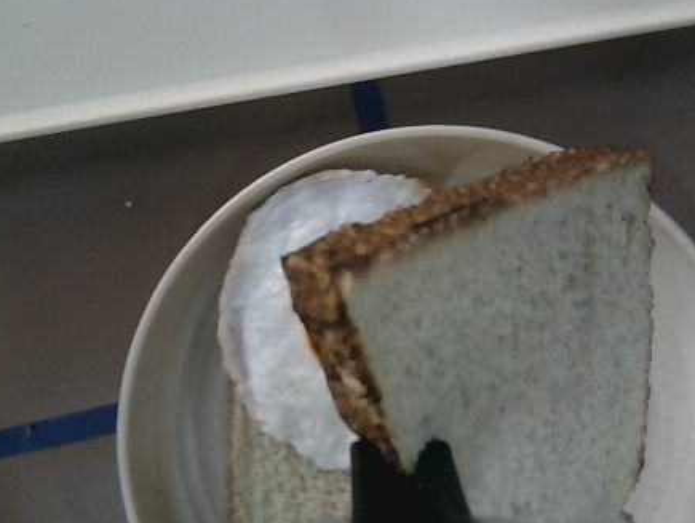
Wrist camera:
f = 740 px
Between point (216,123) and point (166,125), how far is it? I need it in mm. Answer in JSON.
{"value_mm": 17}
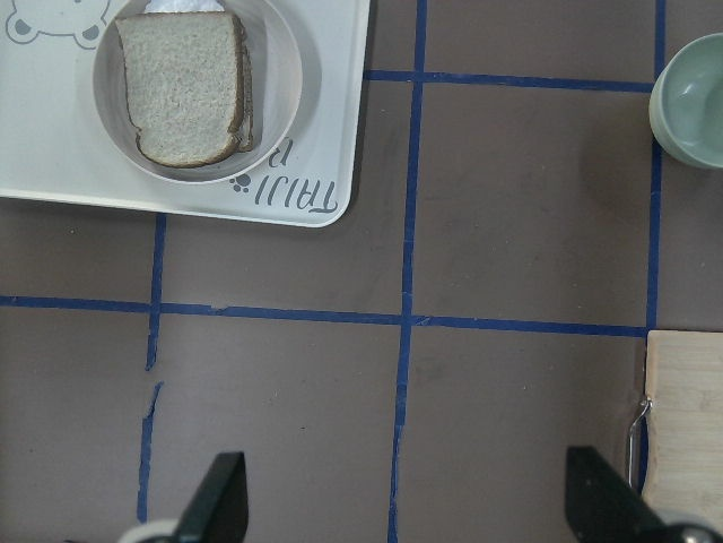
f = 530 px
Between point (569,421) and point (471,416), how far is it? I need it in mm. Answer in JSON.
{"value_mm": 94}
